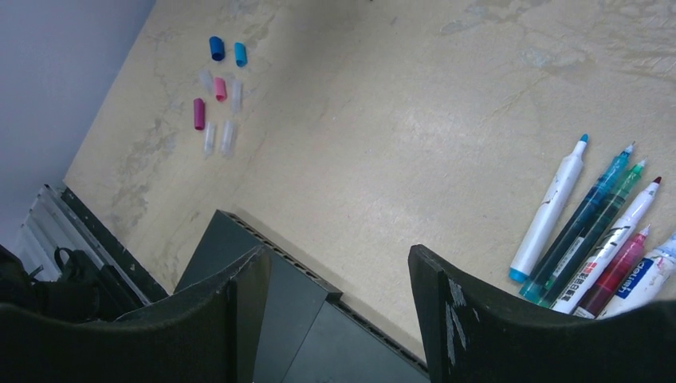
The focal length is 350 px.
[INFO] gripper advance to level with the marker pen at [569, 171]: 9 cm
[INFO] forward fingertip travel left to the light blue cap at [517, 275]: 4 cm
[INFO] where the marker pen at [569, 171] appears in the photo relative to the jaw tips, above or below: above
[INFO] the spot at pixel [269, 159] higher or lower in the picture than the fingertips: higher
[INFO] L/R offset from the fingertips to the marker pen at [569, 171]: 15 cm right
